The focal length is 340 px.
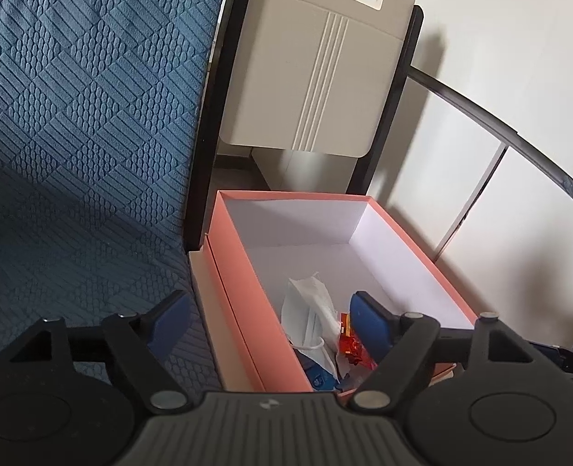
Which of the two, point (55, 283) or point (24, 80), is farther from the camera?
point (55, 283)

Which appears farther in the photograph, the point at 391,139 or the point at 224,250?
the point at 391,139

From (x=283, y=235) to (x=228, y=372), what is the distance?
27.9 cm

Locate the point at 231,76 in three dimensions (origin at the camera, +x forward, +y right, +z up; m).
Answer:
(0.436, -0.074, 0.215)

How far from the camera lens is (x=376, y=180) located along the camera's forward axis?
0.81m

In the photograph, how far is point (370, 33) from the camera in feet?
1.58

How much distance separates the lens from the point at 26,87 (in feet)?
1.07

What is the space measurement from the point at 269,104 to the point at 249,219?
184 mm

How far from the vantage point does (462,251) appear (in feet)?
1.92

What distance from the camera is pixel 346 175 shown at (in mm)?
933

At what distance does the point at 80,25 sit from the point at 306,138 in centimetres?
38.5

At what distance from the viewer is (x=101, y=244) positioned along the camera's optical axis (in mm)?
491

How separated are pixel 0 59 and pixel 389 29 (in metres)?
0.59

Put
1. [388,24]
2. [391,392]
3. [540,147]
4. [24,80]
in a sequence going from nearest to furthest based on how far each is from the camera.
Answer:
[391,392] → [24,80] → [540,147] → [388,24]

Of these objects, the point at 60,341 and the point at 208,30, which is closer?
the point at 60,341

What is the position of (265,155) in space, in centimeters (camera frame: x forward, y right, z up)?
(145.0, -8.9, 33.0)

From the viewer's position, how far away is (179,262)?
52.2 centimetres

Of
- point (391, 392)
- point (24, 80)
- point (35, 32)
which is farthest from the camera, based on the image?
point (24, 80)

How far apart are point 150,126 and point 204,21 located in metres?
0.16

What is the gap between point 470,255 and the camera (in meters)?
0.57

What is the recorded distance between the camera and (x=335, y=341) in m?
0.39

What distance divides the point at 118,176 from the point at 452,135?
590mm

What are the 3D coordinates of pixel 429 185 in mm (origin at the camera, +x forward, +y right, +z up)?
(650, 290, 92)
